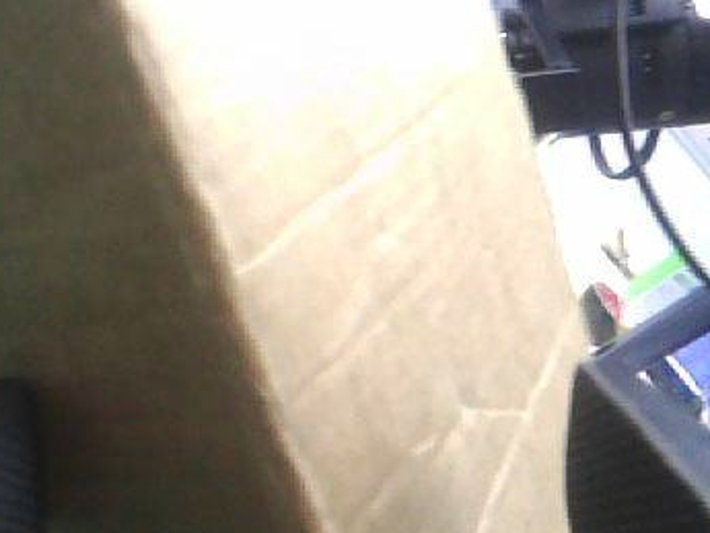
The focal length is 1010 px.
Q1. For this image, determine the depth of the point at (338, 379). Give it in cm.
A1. I'd say 12.3 centimetres.

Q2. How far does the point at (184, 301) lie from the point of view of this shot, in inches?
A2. It's roughly 4.2 inches from the lens.

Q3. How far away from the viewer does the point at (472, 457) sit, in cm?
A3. Close to 15.5 centimetres.

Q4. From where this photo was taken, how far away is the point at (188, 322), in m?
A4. Looks like 0.107 metres.

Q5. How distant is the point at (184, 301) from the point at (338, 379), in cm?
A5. My estimate is 2.5 centimetres.

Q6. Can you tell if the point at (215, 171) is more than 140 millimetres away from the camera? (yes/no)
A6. no

